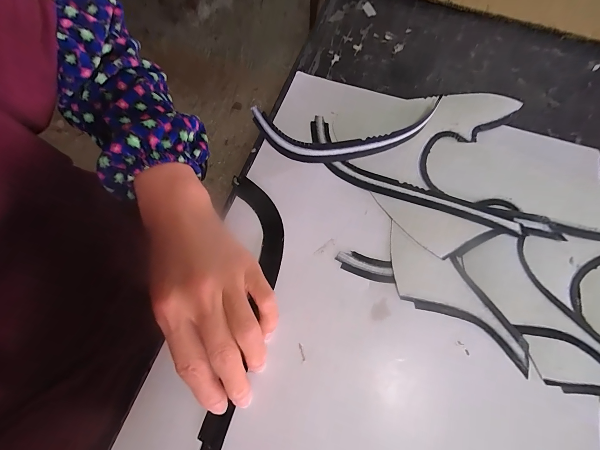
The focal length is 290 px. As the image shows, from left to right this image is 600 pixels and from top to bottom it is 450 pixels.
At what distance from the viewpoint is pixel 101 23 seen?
260mm

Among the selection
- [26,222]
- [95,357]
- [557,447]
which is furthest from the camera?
[95,357]

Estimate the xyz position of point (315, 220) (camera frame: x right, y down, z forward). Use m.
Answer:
(0.014, -0.004, 0.257)

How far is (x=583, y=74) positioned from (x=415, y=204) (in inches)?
10.59

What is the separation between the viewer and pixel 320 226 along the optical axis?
25.5 centimetres

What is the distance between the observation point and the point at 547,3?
39.1 centimetres

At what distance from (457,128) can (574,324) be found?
19.2 cm

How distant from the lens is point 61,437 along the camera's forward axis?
0.997ft

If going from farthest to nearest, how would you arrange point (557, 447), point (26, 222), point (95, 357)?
point (95, 357) → point (26, 222) → point (557, 447)

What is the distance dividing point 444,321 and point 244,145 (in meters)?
1.192

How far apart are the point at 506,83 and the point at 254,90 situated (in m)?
1.216

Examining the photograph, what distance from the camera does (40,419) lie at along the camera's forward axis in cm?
29.0

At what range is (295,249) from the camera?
0.247 meters

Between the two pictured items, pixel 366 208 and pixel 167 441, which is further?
pixel 366 208

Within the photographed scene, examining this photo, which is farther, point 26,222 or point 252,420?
point 26,222

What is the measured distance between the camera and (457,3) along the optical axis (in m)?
0.358

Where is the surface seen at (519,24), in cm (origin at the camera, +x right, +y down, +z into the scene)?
(26.9, -24.5, 34.9)

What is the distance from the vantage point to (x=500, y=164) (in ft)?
0.867

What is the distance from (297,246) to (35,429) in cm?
31.7

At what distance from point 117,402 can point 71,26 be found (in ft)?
1.179

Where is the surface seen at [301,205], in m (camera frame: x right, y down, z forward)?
(0.002, -0.017, 0.263)

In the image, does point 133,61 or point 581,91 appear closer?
point 133,61

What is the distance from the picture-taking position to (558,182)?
25.7 cm
